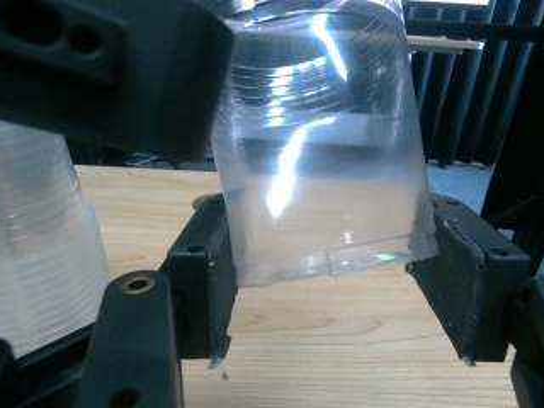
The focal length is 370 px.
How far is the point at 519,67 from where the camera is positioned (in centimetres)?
186.1

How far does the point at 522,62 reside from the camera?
72.68 inches

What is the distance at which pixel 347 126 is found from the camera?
7.8 centimetres

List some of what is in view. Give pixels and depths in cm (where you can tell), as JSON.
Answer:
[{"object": "wooden worktop", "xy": [332, 339], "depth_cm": 24.0}, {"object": "clear ribbed plastic cup", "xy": [323, 160]}]

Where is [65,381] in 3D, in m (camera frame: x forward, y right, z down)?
(0.064, -0.035, 0.030)

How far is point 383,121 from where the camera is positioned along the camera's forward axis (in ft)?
0.258

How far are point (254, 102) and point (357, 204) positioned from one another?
31 millimetres

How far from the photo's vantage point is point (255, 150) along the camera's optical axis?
79 mm

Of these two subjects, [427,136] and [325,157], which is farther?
[427,136]

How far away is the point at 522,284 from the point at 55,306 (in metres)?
0.202

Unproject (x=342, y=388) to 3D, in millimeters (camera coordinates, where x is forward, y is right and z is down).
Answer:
(209, 40, 105)

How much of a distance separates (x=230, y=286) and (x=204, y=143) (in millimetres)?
36

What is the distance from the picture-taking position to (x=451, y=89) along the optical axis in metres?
1.953

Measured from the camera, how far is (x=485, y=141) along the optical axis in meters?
2.091

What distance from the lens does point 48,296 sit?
186mm

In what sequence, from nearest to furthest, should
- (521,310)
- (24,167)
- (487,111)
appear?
(521,310) → (24,167) → (487,111)

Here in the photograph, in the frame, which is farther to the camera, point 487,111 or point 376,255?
point 487,111

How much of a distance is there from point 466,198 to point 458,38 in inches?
37.92
